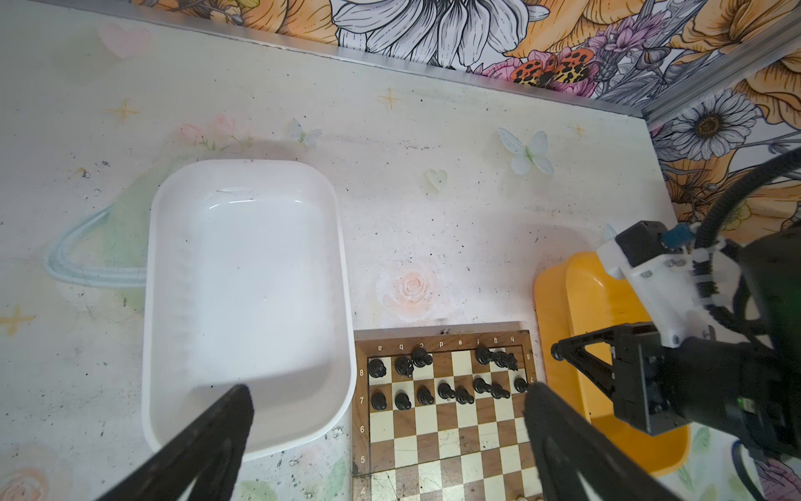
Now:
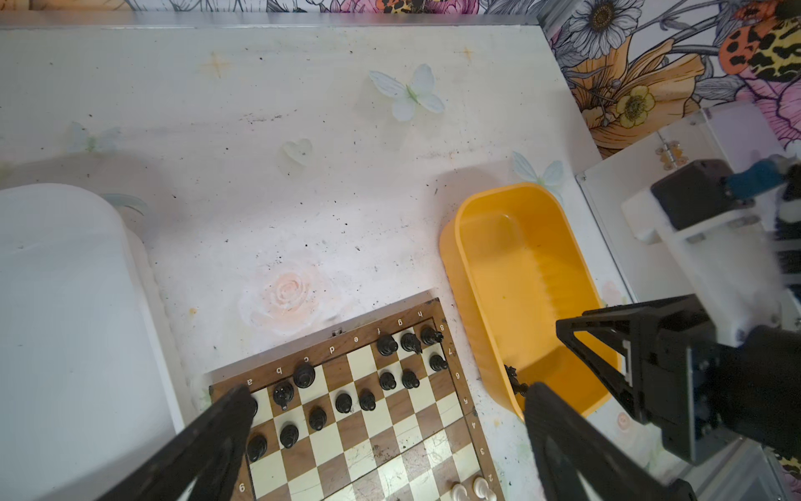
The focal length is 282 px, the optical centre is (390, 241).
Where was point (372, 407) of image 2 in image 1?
[464, 403]
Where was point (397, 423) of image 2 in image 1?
[481, 424]
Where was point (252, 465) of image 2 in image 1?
[372, 414]
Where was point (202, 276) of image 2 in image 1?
[356, 255]
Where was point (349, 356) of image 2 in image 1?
[453, 354]
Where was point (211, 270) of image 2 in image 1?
[362, 253]
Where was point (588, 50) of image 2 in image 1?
[688, 151]
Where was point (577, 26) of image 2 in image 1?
[680, 127]
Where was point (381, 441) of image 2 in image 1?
[467, 434]
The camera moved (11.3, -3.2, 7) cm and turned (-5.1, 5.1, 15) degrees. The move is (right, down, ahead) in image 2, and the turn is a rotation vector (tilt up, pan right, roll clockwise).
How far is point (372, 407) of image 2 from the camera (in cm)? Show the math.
Same point in image 1: (464, 403)
Lens distortion: small, but non-square pixels can throw off triangulation
Estimated depth ≈ 27.2 cm
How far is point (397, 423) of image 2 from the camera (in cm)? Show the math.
Same point in image 1: (481, 424)
Lens distortion: small, but non-square pixels can throw off triangulation
Estimated depth ≈ 28.3 cm
